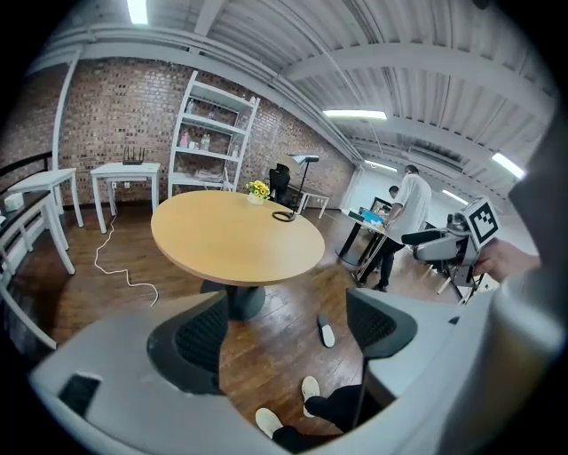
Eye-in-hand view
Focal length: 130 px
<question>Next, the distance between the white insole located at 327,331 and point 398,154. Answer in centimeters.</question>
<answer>481.4 cm</answer>
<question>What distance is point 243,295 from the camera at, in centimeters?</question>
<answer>111.6 cm</answer>
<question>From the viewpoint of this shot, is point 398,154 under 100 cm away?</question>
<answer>No</answer>
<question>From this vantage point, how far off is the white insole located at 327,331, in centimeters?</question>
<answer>97.4 cm</answer>
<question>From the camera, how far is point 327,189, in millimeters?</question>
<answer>5184 mm</answer>
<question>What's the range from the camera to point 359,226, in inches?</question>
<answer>84.6 in</answer>
